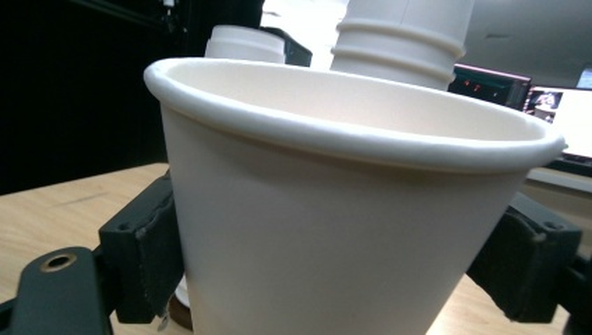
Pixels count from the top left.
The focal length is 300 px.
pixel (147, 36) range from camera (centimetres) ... 129
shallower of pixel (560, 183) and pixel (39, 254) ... pixel (39, 254)
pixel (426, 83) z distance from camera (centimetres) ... 18
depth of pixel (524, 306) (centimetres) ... 7
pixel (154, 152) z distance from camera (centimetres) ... 151
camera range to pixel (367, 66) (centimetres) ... 19
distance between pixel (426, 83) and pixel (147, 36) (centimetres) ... 141
